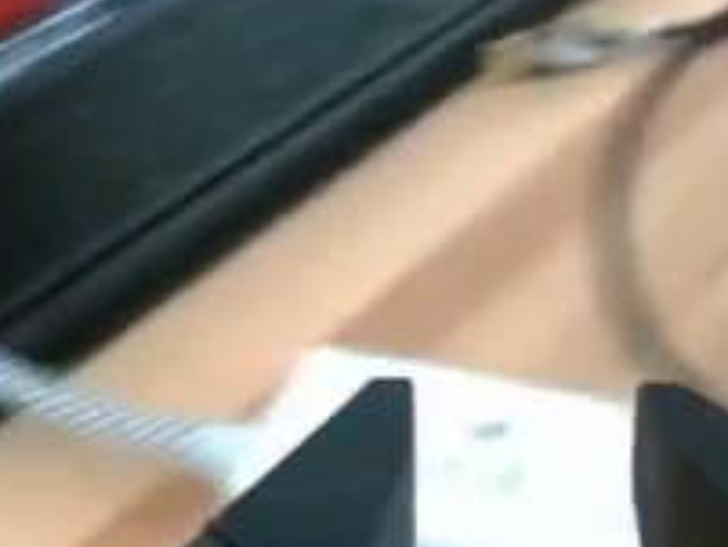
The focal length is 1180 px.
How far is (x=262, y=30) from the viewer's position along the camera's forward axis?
79.4 cm

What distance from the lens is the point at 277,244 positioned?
14.77 inches

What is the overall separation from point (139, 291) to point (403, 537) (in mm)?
279

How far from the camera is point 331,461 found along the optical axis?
0.285 feet

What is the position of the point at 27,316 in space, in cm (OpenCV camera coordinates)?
(-9.6, 1.2, 34.2)

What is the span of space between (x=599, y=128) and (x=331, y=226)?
0.334 ft

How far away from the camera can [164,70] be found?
0.766m

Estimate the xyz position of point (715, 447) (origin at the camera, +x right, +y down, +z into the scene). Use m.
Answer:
(0.027, 0.013, 0.089)

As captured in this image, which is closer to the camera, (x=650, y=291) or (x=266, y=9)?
(x=650, y=291)

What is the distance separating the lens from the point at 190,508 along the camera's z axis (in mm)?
298

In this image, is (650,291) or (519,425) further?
(650,291)

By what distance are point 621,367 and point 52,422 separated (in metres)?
0.156

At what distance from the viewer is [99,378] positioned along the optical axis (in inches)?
13.31

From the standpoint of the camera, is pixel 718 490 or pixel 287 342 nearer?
pixel 718 490

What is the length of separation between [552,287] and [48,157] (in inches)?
17.31

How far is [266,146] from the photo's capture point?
0.389m

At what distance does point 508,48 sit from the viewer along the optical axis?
1.416 feet
